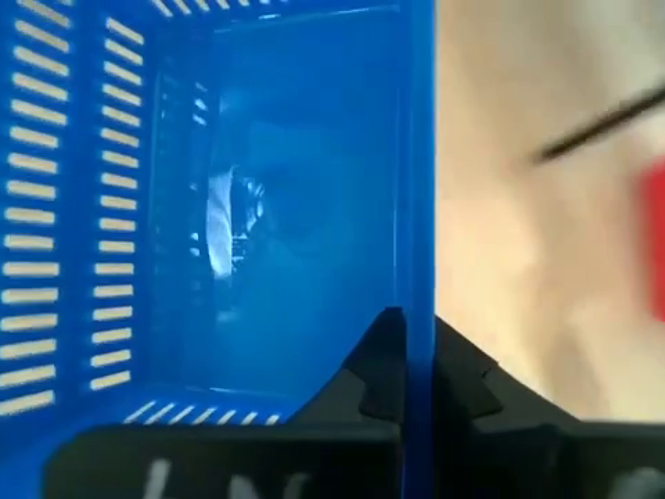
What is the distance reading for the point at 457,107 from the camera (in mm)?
348

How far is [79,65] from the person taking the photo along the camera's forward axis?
0.508 feet

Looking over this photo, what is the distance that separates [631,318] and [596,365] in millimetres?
51

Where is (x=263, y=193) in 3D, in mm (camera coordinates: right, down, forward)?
(-25, -21, 170)

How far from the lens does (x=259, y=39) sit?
17.4 cm

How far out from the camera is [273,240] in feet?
0.550

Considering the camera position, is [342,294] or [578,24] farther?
[578,24]

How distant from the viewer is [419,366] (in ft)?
0.256

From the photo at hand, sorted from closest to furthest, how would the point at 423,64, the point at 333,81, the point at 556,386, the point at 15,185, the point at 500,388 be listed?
the point at 500,388
the point at 423,64
the point at 15,185
the point at 333,81
the point at 556,386

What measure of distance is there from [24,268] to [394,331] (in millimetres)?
117

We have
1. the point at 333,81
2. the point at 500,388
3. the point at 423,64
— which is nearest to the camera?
the point at 500,388

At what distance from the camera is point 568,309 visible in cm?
34.3

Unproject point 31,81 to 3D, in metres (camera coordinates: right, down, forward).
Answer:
(-0.091, -0.051, 0.139)

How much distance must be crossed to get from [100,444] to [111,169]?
0.500 ft

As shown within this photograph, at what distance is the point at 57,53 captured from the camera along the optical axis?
147 mm

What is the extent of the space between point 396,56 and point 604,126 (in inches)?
10.91

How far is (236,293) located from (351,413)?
0.120 meters

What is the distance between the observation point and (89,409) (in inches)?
6.14

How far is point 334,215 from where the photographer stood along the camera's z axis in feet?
0.529

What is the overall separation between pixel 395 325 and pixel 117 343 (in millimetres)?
122

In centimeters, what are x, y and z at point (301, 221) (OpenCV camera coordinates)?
(-1.1, -1.0, 16.5)

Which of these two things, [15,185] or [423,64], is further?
[15,185]

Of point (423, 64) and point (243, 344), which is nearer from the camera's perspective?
point (423, 64)
